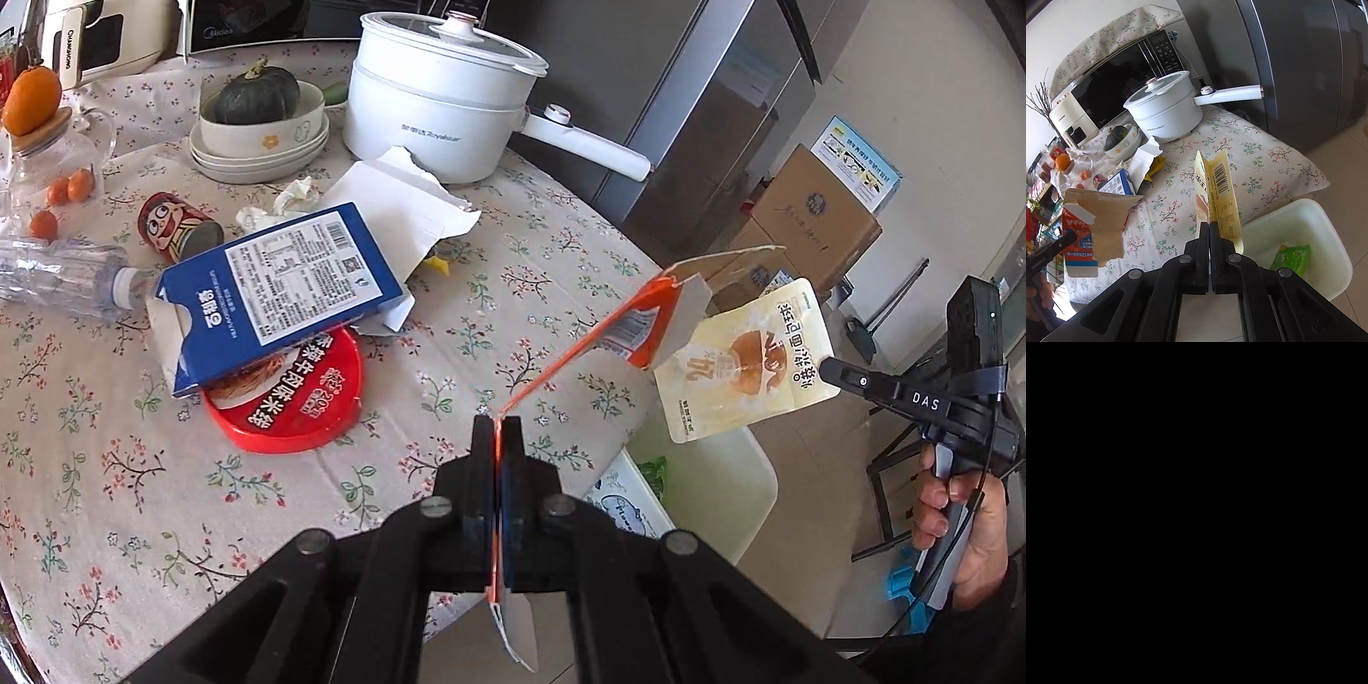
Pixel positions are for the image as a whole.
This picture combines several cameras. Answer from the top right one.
Depth comparison of the pale yellow snack wrapper seen at (1220, 194) and the grey fridge seen at (1300, 65): the farther is the grey fridge.
Comparing how far the surface at (1279, 111) and the green packet seen at (1292, 256) are from the camera, the nearer is the green packet seen at (1292, 256).
Relative to the camera, the surface at (1161, 130) sits at a depth of 0.473 meters.
Between the microwave seen at (1121, 84) and the white bin seen at (1313, 220), the more distant from the lens is the microwave.
As far as I can tell, the surface at (1312, 146) is 0.602 meters from the camera.
In this image, the depth of the surface at (1260, 174) is roughly 0.315 meters.
Seen from the camera, the surface at (1205, 235) lies at a depth of 0.098 meters.
